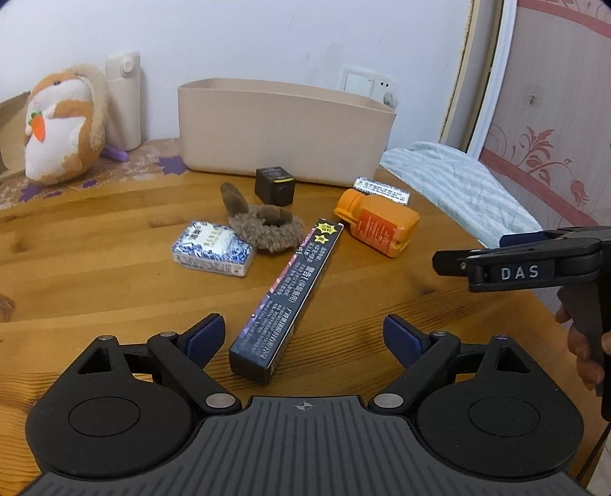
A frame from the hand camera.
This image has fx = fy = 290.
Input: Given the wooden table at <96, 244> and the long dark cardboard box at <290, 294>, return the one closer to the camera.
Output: The long dark cardboard box
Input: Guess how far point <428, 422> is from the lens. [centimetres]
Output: 5.0 centimetres
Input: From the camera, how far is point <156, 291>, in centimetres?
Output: 19.4 centimetres
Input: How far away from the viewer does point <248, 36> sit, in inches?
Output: 16.5 inches
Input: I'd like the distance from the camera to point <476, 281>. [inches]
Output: 5.4 inches
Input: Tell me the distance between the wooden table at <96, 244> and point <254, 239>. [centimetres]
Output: 16.0 centimetres
